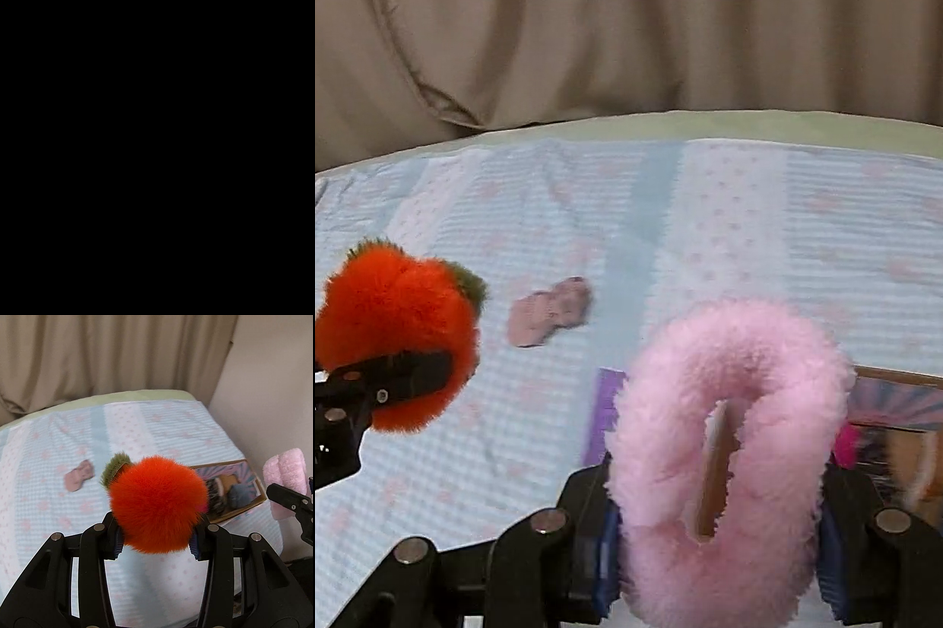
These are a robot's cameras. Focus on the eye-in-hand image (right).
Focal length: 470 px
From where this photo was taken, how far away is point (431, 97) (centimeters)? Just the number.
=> 87.3
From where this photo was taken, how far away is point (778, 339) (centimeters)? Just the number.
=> 9.0
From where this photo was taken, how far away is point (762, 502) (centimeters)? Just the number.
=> 8.4
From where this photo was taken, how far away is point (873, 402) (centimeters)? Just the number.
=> 36.8
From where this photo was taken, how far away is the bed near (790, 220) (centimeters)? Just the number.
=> 58.7
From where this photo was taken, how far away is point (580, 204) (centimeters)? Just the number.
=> 70.5
